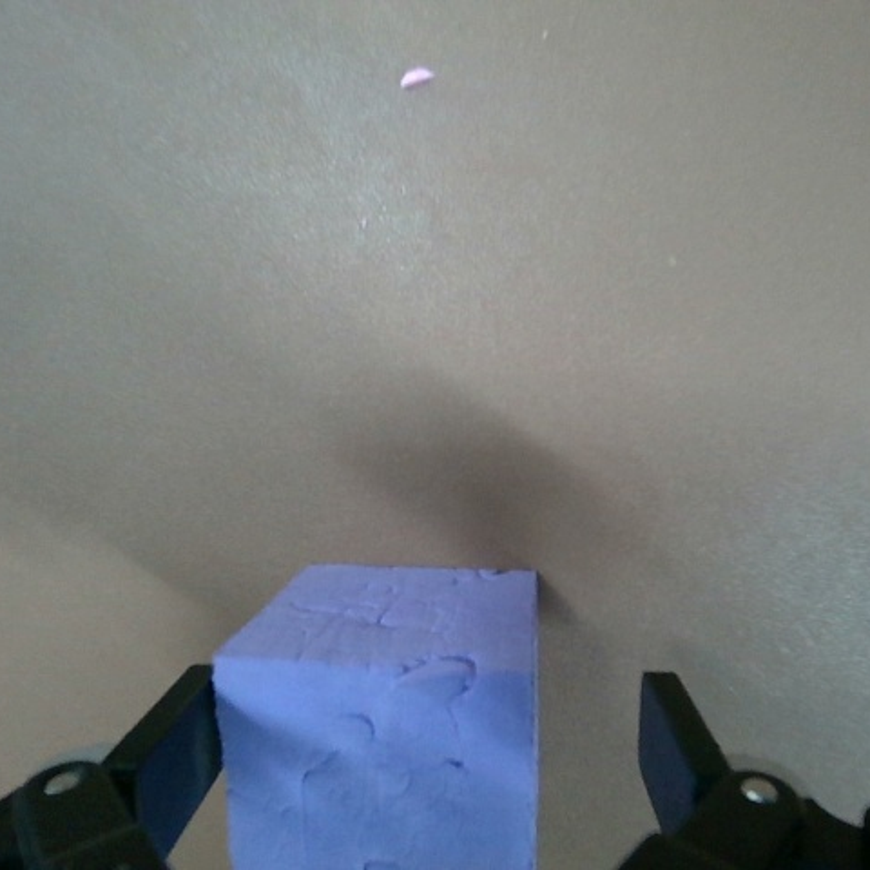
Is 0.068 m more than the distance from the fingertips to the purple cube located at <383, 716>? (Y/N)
Y.
